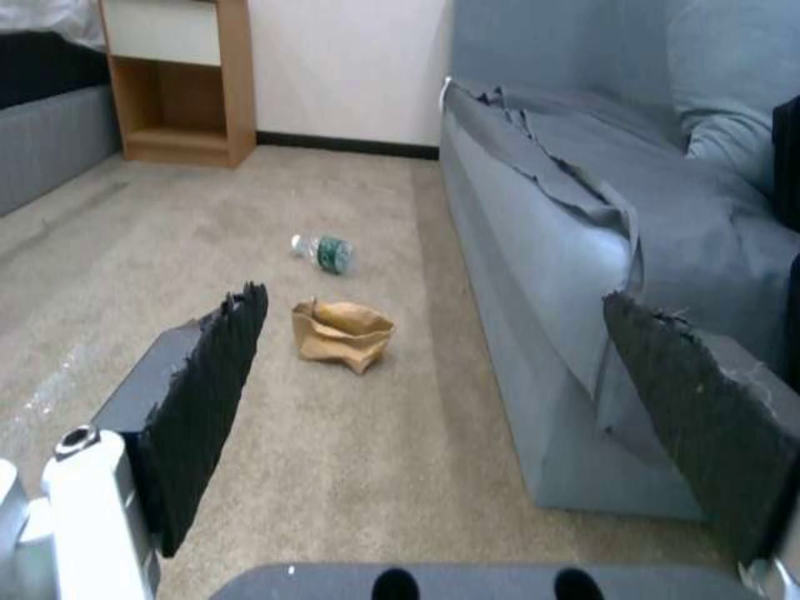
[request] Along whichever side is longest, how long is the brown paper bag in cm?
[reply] Best guess, 17.0 cm.
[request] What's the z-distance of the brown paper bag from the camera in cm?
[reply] Roughly 75.9 cm from the viewpoint.
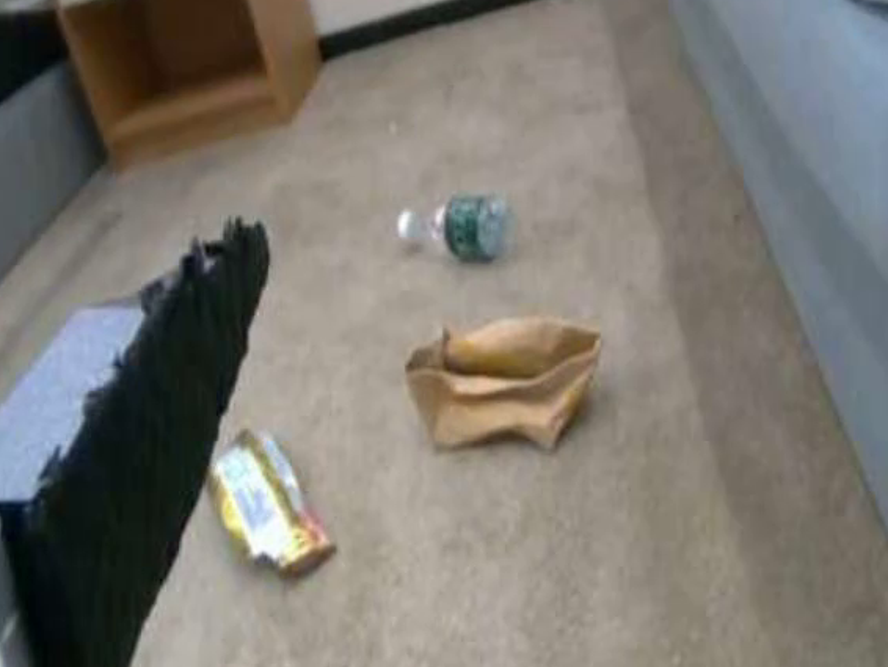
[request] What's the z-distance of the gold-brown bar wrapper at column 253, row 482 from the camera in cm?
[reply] Roughly 73.5 cm from the viewpoint.
